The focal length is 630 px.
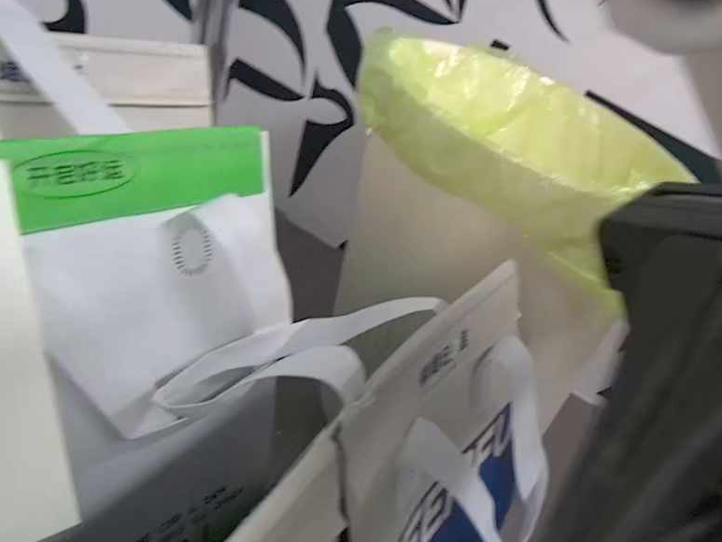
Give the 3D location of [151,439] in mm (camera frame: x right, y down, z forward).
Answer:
(-102, 83, 353)

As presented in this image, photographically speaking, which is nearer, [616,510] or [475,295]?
[616,510]

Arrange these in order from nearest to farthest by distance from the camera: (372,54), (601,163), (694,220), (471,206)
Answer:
(694,220), (471,206), (372,54), (601,163)

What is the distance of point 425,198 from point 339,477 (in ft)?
0.771

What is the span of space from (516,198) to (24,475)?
10.85 inches

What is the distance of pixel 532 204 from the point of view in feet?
1.256

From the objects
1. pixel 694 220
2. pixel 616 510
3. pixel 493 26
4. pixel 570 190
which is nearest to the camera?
pixel 616 510

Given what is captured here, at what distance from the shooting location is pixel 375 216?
1.552ft

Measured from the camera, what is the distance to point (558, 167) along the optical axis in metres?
0.604

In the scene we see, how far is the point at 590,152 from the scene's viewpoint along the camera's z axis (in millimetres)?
579

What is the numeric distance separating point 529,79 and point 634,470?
0.544m

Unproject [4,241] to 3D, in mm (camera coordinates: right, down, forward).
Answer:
(-129, -9, 280)

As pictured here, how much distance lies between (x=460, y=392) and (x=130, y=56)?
275 millimetres

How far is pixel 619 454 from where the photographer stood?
0.324ft

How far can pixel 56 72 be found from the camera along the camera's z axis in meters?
0.374

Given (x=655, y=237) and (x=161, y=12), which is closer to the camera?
(x=655, y=237)

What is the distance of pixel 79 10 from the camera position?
770 millimetres

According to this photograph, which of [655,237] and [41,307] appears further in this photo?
[41,307]

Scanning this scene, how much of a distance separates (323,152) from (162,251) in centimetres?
55.9

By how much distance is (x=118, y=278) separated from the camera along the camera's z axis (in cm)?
32.5

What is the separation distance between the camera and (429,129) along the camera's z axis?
40.3 cm

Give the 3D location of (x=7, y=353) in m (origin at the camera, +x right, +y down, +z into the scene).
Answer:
(-0.128, 0.031, 0.276)

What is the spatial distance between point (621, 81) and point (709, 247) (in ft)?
1.987
